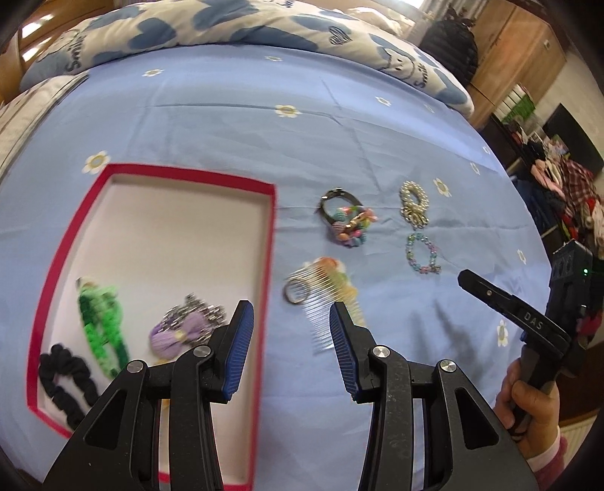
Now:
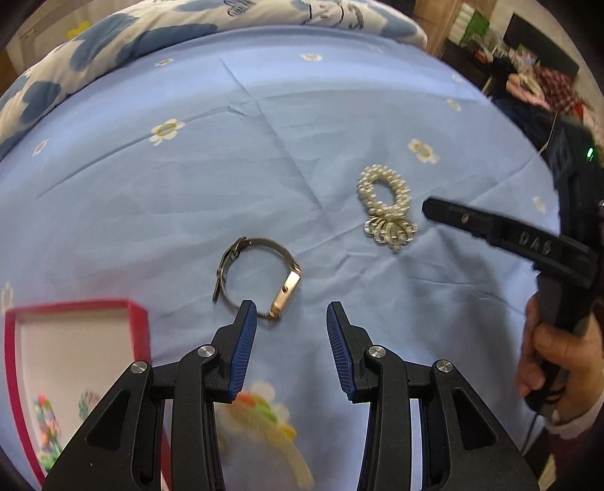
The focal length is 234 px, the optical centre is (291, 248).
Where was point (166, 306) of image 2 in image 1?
[286, 203]
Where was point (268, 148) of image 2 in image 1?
[354, 150]
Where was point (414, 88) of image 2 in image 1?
[448, 147]
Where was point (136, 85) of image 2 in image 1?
[253, 67]
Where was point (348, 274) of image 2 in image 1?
[389, 227]
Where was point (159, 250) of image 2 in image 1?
[286, 174]
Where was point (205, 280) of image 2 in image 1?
[311, 199]
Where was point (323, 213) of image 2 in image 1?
[381, 194]
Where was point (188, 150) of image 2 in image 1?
[305, 130]
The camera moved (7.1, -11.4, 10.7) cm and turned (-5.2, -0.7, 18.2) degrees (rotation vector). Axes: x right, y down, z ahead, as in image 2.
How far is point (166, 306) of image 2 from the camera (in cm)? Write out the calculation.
In image 1: (286, 203)
Lens distortion: too large to triangulate
Depth by eye ≈ 15.2 cm
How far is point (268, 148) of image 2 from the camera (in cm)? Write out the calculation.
In image 1: (354, 150)
Lens distortion: too large to triangulate
Depth by eye ≈ 22.3 cm
